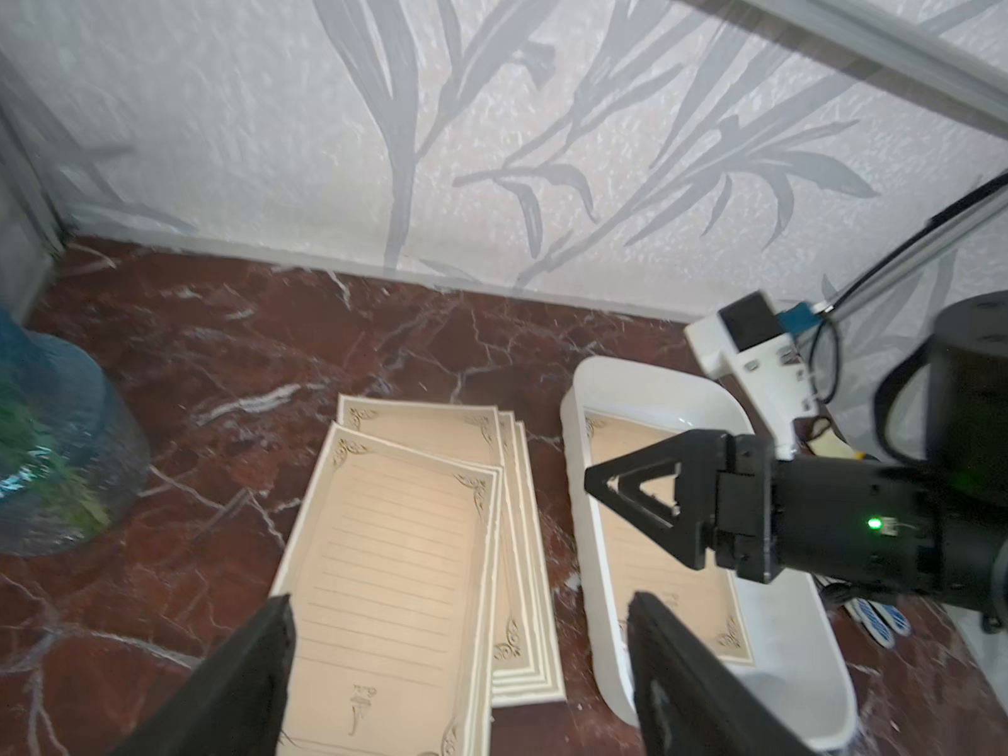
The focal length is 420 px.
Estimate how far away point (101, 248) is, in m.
0.473
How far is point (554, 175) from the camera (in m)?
0.530
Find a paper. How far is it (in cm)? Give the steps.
Pixel: (389, 560)
Edge pixels: (273, 588), (493, 599)
Size in pixels = √((493 - 273)² + (599 - 588)²) = 220 px
Real size ≈ 19.7 cm
Depth = focal length × real size / size in pixels = 420 × 19.7 / 220 = 37.6 cm
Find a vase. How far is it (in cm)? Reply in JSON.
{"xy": [3, 447], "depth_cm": 24.4}
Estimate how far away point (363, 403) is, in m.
0.468
